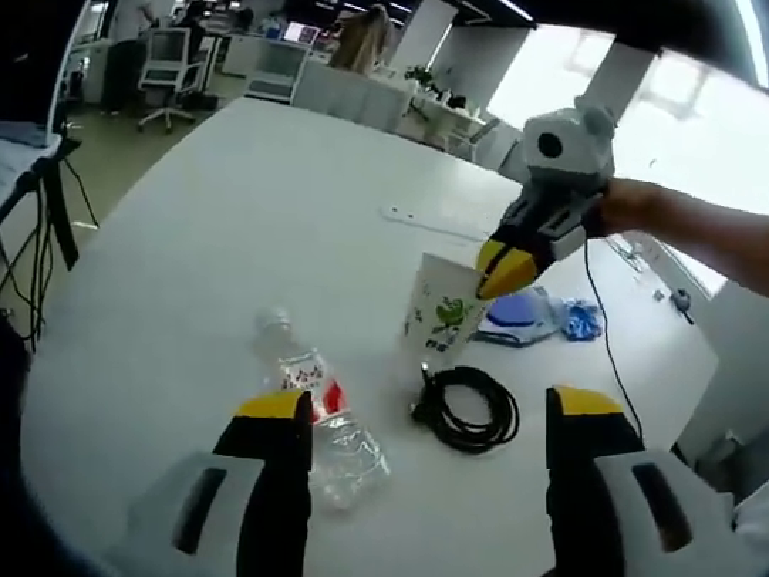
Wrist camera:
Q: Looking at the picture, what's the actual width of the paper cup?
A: 5.7 centimeters
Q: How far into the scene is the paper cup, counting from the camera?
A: 23.5 centimeters
